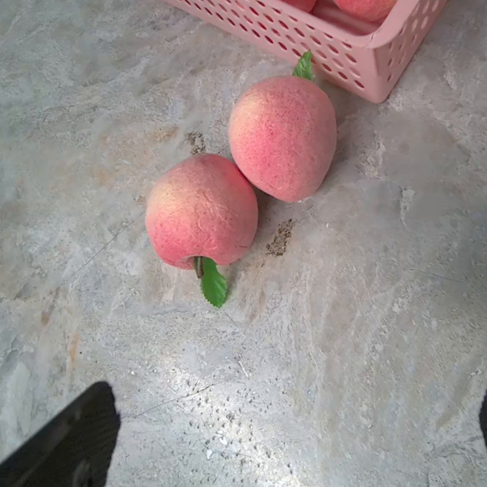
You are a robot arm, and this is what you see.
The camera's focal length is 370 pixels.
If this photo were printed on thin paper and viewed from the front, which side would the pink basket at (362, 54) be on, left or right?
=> Right
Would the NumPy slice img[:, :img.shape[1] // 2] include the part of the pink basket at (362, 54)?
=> No
